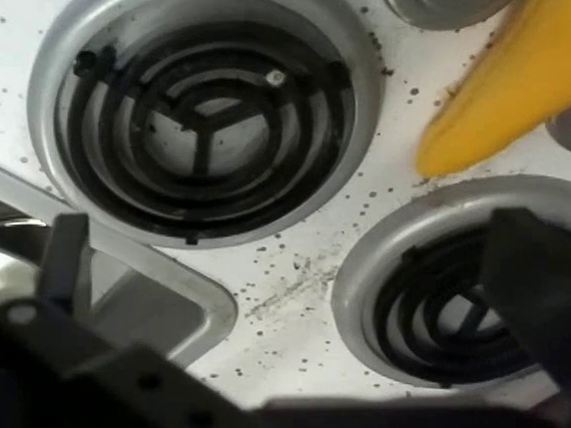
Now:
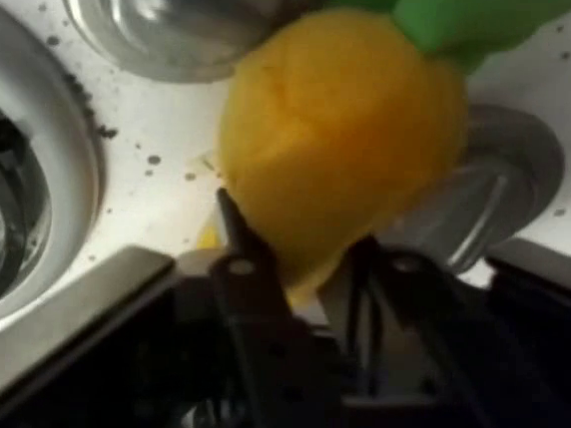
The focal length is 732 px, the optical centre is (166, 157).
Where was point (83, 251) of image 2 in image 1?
[359, 167]
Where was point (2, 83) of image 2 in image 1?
[341, 34]
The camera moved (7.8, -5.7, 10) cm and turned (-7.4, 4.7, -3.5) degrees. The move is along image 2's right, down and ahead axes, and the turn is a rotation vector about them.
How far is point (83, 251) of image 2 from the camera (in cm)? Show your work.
In image 1: (359, 167)
Lens distortion: small
Without the rotation = (359, 167) rotated by (7.4, -4.7, 3.5) degrees = (299, 83)
Shift in x = 299 - 83 = 216 px
Pixels from centre = 299 - 166 = 133 px
Depth = (focal length * move right - pixels from centre * move ahead) / shift = (732 * 7.8 - 133 * 10) / 216 = (5709.6 - 1330) / 216 = 4379.6 / 216 = 20.3 cm
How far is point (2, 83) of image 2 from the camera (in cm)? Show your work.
In image 1: (341, 34)
Lens distortion: small
Without the rotation = (341, 34) rotated by (7.4, -4.7, 3.5) degrees = (293, -54)
Shift in x = 293 - 2 = 291 px
Pixels from centre = 293 - 166 = 127 px
Depth = (focal length * move right - pixels from centre * move ahead) / shift = (732 * 7.8 - 127 * 10) / 291 = (5709.6 - 1270) / 291 = 4439.6 / 291 = 15.3 cm
